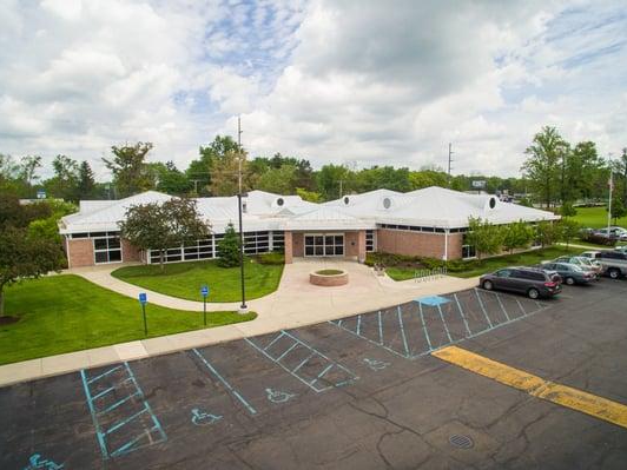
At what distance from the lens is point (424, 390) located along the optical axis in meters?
11.9

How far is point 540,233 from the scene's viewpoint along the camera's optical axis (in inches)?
1497

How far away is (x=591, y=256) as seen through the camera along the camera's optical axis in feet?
107

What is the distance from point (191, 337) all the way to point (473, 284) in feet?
60.1

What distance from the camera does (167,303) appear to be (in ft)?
70.0

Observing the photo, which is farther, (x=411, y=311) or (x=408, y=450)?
(x=411, y=311)

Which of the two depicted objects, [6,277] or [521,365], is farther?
[6,277]

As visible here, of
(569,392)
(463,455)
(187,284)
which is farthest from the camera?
(187,284)

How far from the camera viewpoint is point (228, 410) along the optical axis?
35.5 feet

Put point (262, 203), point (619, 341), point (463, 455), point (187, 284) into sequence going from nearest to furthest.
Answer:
point (463, 455) → point (619, 341) → point (187, 284) → point (262, 203)

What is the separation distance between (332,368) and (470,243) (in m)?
22.4

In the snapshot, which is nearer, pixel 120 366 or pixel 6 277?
pixel 120 366

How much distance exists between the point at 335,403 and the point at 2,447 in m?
8.30

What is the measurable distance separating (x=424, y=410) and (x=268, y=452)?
4466 mm

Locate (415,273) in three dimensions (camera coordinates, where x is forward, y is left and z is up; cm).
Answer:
(2869, -748, -286)

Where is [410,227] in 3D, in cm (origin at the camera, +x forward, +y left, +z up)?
(3453, -859, 62)

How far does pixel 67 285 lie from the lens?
25.5 meters

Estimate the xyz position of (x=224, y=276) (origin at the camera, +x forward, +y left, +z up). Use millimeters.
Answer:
(28295, 6453, -2994)

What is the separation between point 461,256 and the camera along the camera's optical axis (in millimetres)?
33127

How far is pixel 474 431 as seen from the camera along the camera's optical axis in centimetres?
977

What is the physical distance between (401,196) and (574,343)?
89.8 feet

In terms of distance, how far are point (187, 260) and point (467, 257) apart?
961 inches

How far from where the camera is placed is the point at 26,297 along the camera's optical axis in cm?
2278
